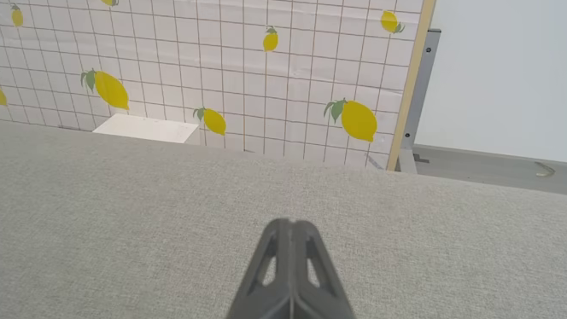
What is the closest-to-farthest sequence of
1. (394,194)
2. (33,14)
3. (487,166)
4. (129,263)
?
(129,263) < (394,194) < (33,14) < (487,166)

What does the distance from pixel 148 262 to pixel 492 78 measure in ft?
3.281

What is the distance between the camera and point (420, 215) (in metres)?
0.378

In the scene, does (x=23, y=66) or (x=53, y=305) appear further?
(x=23, y=66)

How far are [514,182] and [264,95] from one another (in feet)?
2.395

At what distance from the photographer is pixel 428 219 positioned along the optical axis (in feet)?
1.224

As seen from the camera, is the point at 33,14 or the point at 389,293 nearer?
the point at 389,293

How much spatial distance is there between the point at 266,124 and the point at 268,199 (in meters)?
0.623

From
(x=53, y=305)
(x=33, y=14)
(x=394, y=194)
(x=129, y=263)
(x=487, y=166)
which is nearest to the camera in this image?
(x=53, y=305)

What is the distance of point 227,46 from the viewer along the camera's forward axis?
0.921 m

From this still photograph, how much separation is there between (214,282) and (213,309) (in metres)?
0.023

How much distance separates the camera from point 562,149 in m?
1.099

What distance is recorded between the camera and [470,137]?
112.7cm

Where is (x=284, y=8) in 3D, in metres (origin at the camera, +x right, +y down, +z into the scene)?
(0.004, -0.300, 0.864)

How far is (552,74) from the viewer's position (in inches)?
40.01

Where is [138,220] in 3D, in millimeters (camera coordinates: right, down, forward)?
(-118, 50, 342)

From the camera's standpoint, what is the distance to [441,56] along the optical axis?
1044 mm

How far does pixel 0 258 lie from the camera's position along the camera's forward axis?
294 millimetres

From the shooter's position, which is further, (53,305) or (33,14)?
(33,14)

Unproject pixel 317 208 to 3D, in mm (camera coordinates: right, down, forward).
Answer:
(31, 44, 374)

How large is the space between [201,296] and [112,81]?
863mm

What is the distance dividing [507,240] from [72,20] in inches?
38.27

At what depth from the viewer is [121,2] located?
916 millimetres
